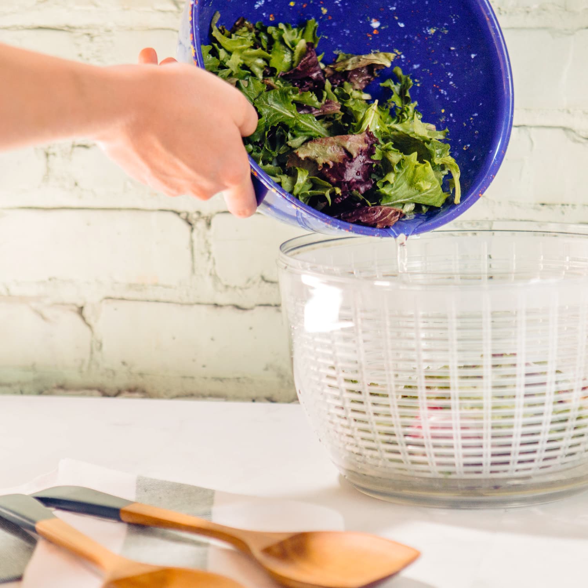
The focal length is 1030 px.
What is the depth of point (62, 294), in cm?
95.7
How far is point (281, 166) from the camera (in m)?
0.742
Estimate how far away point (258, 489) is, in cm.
72.2
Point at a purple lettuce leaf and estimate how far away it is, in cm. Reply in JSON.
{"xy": [340, 160], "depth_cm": 72.3}
